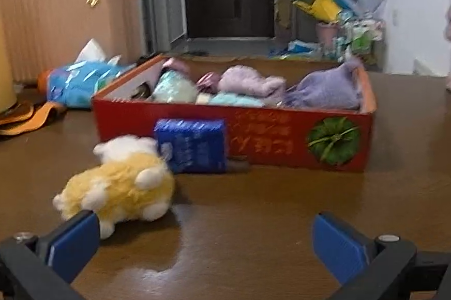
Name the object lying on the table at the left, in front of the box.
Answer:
A yellow and white plush toy
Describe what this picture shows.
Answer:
A gripper's two blue-padded fingers face a brown table holding a yellow and white plush toy, a small blue packet, and a red open box filled with soft, colorful items.
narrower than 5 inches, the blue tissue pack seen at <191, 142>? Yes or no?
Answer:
Yes
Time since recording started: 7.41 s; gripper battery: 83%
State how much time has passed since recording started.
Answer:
7.41 s have passed since recording started.
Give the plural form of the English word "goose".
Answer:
Geese
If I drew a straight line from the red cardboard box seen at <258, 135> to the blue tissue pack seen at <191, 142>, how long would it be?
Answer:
Around 2.8 inches
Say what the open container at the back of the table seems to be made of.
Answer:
It seems to be made of cardboard.
